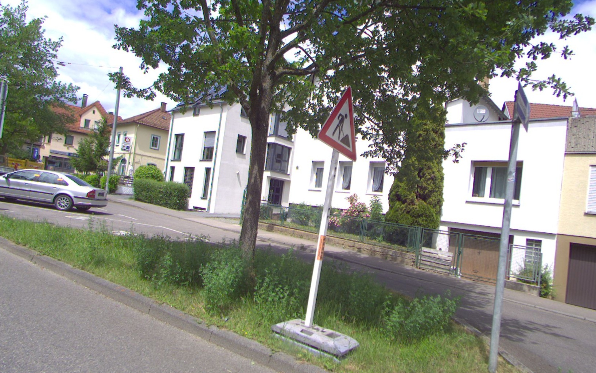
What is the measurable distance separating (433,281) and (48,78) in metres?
21.5

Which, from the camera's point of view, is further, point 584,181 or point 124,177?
point 124,177

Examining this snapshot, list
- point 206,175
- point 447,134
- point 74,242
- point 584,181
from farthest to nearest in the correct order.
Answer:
point 206,175 > point 447,134 > point 584,181 > point 74,242

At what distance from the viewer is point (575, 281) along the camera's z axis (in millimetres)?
11579

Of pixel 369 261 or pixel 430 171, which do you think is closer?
pixel 369 261

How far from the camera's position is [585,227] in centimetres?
1142

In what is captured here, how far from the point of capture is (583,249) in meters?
11.6

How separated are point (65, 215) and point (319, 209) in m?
10.6

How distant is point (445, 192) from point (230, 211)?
58.4ft

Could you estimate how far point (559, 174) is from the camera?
1199cm

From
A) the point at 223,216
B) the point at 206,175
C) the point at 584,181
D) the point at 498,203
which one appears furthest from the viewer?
the point at 206,175

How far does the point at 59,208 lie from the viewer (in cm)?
1466

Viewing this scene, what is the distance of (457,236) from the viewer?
1198 centimetres

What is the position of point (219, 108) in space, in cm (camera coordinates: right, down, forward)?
(-599, -575, 2845)

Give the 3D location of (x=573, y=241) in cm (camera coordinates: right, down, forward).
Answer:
(935, 180, 1158)

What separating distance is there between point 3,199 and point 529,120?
19096 millimetres

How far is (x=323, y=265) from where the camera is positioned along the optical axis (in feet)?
34.2

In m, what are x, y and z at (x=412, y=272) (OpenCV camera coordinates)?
(3.71, 2.68, 11.33)

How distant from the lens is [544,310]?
27.3 feet

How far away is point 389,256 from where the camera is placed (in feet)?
44.5

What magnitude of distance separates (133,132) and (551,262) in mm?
38569

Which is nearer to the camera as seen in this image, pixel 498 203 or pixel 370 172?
pixel 498 203

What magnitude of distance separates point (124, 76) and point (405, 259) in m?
10.4
